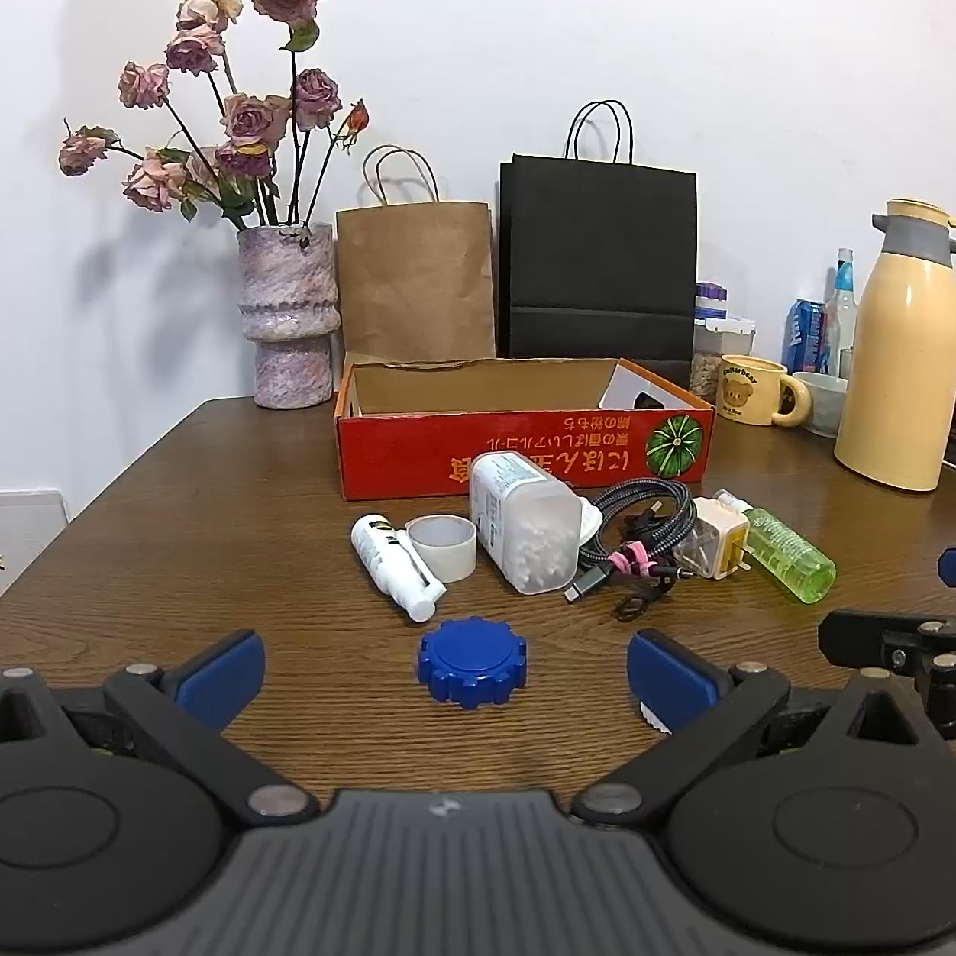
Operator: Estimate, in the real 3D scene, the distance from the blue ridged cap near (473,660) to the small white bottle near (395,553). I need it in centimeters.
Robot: 9.2
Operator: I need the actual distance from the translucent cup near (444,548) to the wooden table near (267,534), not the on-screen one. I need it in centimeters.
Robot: 14.8
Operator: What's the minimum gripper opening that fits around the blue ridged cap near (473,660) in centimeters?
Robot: 5.2
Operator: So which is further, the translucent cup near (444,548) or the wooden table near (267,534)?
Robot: wooden table
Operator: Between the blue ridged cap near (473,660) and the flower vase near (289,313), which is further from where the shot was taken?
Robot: flower vase
